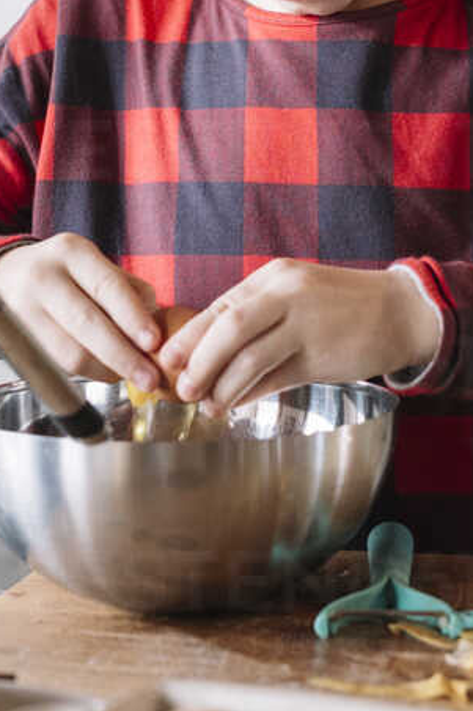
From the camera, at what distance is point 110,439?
3.19 ft

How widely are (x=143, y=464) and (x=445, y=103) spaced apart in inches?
21.3

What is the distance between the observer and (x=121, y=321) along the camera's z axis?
105 centimetres

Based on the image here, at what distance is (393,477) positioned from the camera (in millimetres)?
1380

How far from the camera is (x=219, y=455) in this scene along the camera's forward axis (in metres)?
0.96

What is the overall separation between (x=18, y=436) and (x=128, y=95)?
55cm

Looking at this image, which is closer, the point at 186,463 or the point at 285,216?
the point at 186,463

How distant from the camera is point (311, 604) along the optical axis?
3.55 ft

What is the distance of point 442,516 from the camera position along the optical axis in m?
1.38

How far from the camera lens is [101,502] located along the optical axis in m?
0.96

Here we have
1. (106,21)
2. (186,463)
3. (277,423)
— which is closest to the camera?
(186,463)

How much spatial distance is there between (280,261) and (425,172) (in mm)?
395

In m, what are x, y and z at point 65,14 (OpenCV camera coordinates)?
(-0.15, -0.30, 1.44)

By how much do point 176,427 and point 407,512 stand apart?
336 millimetres

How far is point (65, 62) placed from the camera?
1435 mm

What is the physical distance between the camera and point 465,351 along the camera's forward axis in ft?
3.39

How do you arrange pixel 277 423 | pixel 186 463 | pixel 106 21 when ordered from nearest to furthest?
pixel 186 463, pixel 277 423, pixel 106 21

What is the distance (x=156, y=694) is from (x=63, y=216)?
2.55ft

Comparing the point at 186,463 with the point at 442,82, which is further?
the point at 442,82

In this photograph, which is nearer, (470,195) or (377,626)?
(377,626)

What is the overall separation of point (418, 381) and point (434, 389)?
16mm

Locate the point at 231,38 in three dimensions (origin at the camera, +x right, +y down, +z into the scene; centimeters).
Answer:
(0, -27, 142)

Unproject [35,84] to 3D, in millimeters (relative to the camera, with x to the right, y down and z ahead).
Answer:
(-177, -238, 1455)
